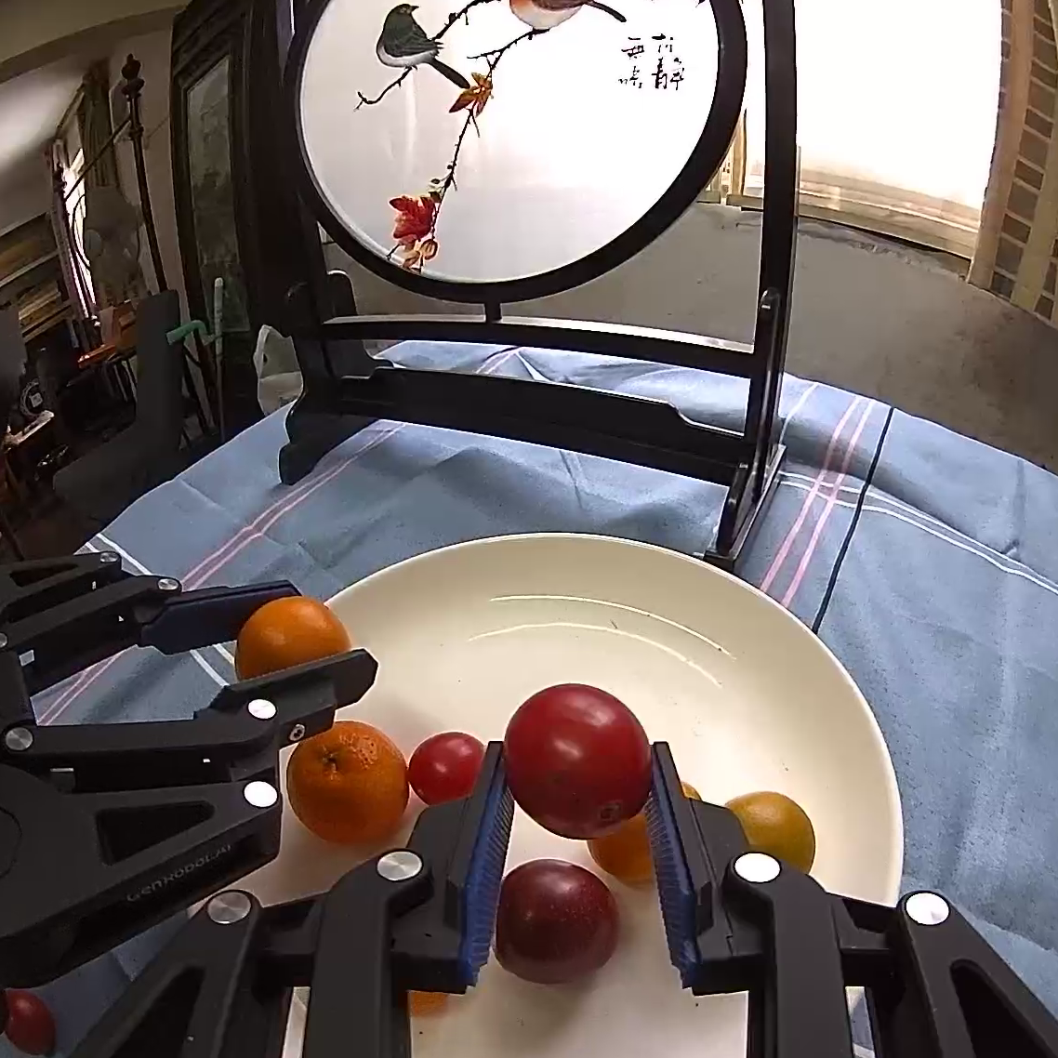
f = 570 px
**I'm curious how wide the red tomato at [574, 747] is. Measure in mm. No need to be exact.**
29

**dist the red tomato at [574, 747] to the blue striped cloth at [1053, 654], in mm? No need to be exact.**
295

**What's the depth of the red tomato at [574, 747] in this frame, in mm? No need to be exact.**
106

